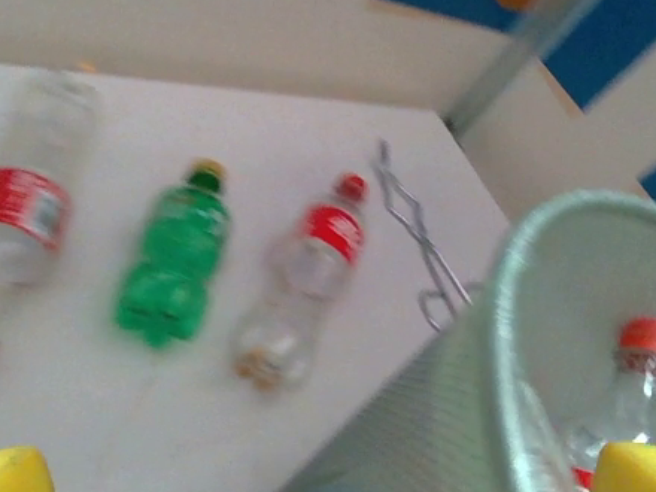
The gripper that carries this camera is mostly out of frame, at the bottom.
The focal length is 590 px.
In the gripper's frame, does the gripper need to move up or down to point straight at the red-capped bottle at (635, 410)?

Down.

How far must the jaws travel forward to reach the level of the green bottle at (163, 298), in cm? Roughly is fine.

25 centimetres.

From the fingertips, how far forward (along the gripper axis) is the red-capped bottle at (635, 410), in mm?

136 millimetres.

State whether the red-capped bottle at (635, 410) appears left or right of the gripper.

Right.

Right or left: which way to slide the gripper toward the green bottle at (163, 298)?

Left.

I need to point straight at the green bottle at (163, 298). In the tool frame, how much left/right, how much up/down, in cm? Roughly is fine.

10 centimetres left, 11 centimetres down.

